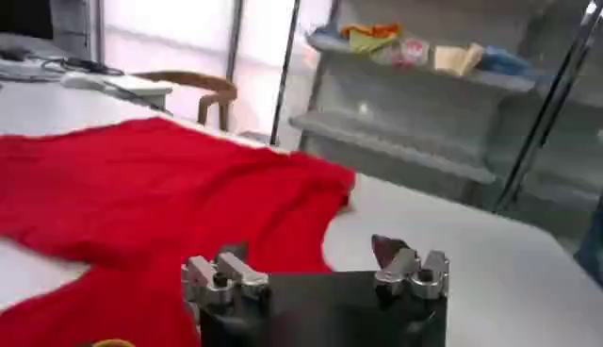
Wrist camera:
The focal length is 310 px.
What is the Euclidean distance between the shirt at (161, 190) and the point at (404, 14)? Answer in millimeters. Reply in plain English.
Measured point to point, the shirt at (161, 190) and the point at (404, 14) are 1176 millimeters apart.
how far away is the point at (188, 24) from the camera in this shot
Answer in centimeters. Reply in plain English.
From the lens, the point at (188, 24) is about 221.1 centimeters away.
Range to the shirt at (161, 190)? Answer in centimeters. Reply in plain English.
The shirt at (161, 190) has a depth from the camera of 36.5 centimeters.
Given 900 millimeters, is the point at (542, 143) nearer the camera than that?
Nope.
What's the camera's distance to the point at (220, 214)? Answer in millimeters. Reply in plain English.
The range from the camera to the point at (220, 214) is 348 millimeters.
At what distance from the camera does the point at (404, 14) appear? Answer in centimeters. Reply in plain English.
The point at (404, 14) is at a depth of 118.3 centimeters.
